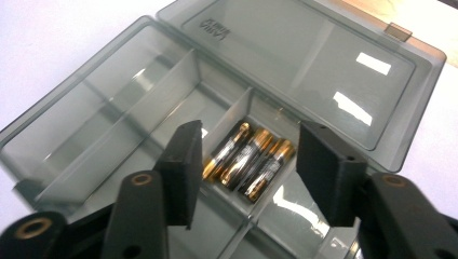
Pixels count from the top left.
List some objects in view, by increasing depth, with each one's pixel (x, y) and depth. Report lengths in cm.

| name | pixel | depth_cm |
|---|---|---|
| black and gold battery | [236, 168] | 15.6 |
| black and gold battery | [282, 151] | 16.1 |
| black and gold battery | [242, 132] | 16.4 |
| clear plastic organizer box | [272, 65] | 19.7 |

